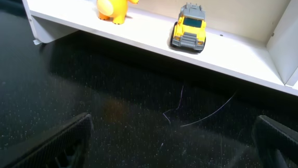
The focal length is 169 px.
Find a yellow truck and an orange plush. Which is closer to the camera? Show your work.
Yellow truck: pixel (190, 26), depth ≈ 29.4 cm
Orange plush: pixel (114, 1), depth ≈ 34.3 cm
Compare the depths: 29.4 < 34.3
Closer to the camera: yellow truck
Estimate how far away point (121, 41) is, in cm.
33.6
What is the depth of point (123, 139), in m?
0.25
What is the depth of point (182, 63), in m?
0.46
